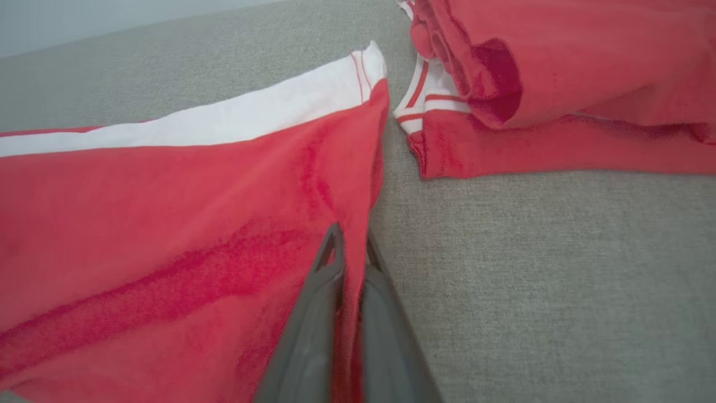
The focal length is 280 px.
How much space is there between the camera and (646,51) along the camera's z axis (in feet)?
0.320

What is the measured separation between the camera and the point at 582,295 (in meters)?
0.113

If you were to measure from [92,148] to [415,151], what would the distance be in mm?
198

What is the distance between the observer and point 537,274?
0.387 ft

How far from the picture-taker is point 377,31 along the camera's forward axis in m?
0.209

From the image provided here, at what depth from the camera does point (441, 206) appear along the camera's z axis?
135mm

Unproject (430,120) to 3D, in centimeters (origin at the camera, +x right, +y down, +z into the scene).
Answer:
(3.5, -5.1, 13.7)

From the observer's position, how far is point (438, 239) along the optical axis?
0.422 feet

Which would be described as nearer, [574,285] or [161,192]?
[574,285]

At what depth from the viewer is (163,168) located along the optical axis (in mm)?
154

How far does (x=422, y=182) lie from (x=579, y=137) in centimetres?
7.4

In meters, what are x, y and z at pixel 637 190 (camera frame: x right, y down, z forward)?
(0.134, -0.015, 0.128)

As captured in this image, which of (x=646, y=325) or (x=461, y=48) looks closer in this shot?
(x=646, y=325)

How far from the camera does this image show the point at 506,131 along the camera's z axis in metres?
0.128

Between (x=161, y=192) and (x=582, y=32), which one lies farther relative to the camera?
(x=161, y=192)

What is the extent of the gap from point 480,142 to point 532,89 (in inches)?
1.39
